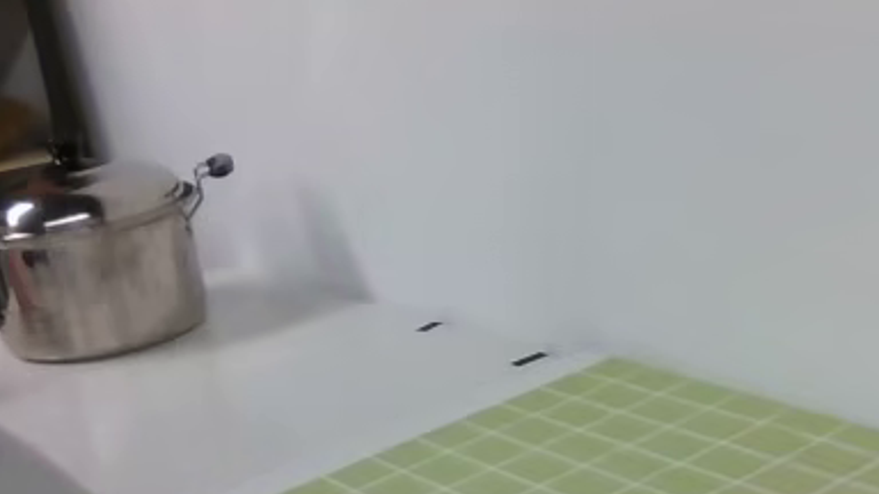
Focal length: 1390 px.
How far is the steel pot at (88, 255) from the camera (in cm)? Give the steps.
Actual size ≈ 18.2 cm
Edges: (94, 168), (103, 356)
Apparent size = √((103 − 94)² + (356 − 168)²) = 188 px
Distance = focal length × actual size / apparent size = 1390 × 18.2 / 188 = 134.6 cm
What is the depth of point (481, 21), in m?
1.088
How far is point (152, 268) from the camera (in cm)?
130.6
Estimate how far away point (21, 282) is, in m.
1.293
